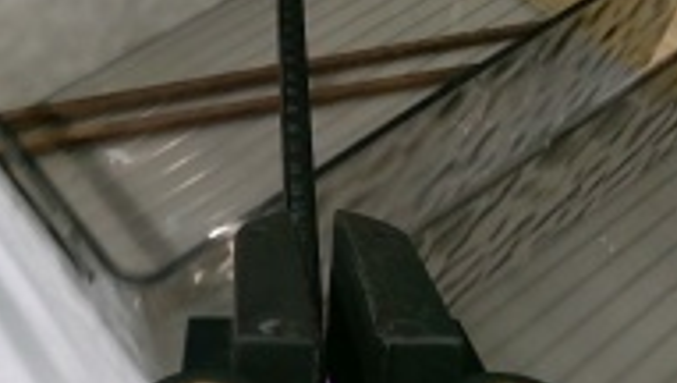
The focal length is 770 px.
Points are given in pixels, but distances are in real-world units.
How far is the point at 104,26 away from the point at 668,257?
238mm

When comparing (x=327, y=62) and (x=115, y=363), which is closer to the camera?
(x=115, y=363)

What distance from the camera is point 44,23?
0.30 metres

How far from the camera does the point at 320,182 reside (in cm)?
20.9

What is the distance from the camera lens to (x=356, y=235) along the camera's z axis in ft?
0.31

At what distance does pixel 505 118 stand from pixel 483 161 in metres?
0.02

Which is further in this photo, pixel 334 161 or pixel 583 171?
pixel 583 171

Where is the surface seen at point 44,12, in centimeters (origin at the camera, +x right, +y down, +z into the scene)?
(-11.8, -7.2, 29.8)

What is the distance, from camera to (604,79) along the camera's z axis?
320 mm

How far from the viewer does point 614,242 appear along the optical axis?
292mm

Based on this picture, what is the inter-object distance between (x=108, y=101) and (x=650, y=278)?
0.22m

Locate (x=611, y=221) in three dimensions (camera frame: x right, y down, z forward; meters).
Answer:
(0.099, 0.011, 0.298)

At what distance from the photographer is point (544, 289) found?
27.8cm

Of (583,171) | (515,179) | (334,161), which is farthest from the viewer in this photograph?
(583,171)

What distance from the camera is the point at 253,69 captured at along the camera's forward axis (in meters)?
0.33

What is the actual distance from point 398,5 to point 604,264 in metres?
0.15

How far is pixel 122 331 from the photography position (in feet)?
0.76

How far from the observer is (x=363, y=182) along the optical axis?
224 mm

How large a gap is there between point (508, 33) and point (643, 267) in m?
0.12

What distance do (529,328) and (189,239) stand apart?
123 millimetres

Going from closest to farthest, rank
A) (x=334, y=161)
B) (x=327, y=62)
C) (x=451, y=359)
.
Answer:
(x=451, y=359), (x=334, y=161), (x=327, y=62)

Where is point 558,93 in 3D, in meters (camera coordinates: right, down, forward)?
(0.078, -0.035, 0.291)
